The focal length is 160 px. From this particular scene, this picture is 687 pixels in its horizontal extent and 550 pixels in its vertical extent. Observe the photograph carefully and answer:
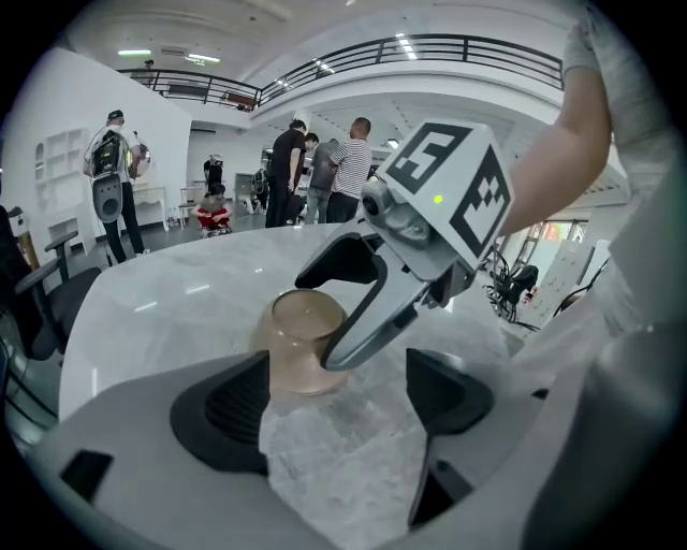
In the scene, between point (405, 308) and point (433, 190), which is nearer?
point (433, 190)

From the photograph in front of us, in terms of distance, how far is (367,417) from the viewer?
111 mm

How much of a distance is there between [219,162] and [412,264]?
534.4 cm

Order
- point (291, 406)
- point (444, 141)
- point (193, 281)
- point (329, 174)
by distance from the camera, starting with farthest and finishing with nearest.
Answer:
1. point (329, 174)
2. point (193, 281)
3. point (291, 406)
4. point (444, 141)

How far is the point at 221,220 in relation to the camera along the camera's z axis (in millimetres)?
2022

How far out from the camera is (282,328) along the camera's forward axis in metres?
0.115

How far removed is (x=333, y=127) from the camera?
3286mm

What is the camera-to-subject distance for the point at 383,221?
0.127m

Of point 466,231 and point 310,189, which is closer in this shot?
point 466,231

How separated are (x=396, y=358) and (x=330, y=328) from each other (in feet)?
0.346

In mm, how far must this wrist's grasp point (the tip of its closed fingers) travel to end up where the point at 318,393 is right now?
59

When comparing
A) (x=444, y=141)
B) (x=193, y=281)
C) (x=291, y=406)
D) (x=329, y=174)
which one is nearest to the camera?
(x=444, y=141)

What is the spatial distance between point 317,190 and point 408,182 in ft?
7.202

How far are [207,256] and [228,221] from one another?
8.254 ft

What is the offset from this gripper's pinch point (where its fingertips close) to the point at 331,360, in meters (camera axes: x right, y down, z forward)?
(-0.016, 0.013, 0.004)

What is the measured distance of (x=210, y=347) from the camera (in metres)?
0.129

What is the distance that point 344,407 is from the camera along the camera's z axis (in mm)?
116

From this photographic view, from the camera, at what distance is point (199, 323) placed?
14.6cm

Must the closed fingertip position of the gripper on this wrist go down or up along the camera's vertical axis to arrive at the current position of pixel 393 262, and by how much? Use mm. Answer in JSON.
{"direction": "up", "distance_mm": 62}

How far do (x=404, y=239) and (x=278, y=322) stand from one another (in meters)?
0.115

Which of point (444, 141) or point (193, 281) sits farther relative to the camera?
point (193, 281)

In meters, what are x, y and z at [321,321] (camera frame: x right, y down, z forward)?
(-0.017, 0.039, 0.128)

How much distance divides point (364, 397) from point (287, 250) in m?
0.327

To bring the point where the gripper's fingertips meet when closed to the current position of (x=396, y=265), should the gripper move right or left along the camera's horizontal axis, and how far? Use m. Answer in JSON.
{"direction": "right", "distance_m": 0.033}

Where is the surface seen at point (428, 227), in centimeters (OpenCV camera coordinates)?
(6.0, -3.3, 10.3)

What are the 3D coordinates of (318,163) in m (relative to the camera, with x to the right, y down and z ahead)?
(-0.303, -1.396, 1.815)

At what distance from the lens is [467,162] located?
6.9 cm
